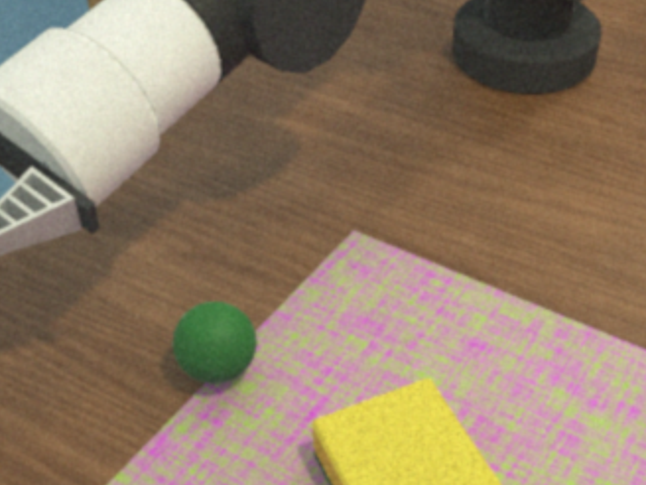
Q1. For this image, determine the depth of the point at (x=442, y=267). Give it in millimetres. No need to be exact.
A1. 613 mm

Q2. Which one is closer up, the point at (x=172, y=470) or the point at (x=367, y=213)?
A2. the point at (x=172, y=470)

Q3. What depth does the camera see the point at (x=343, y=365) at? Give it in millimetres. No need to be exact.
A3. 553 mm

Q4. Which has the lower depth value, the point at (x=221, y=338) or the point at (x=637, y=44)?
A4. the point at (x=221, y=338)

